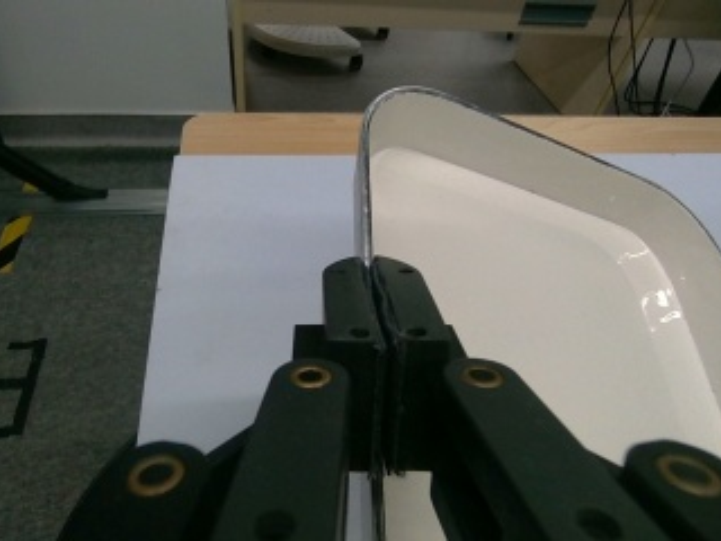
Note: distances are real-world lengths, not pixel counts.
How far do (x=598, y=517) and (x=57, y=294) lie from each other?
1116mm

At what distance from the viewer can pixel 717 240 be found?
13.87 inches

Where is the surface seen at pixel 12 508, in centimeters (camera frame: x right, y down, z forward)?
(-52.8, 36.1, 68.9)

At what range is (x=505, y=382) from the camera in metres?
0.07

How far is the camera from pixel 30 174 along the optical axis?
1.03 m

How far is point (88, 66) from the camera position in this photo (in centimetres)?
115.4

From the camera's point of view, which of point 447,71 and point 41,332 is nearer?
point 41,332

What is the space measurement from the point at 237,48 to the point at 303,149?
981mm

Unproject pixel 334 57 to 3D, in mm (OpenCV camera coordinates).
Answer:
(-90, -714, 1627)

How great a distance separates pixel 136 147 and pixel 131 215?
10.90 inches

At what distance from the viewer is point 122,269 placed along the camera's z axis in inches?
40.44

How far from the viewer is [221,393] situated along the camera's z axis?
0.708 ft

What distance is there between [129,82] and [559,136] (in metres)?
1.13

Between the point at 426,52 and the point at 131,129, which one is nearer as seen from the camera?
the point at 131,129

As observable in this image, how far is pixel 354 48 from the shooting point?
1645 millimetres

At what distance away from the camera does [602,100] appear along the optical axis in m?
1.53

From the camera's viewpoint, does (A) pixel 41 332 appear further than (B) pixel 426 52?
No
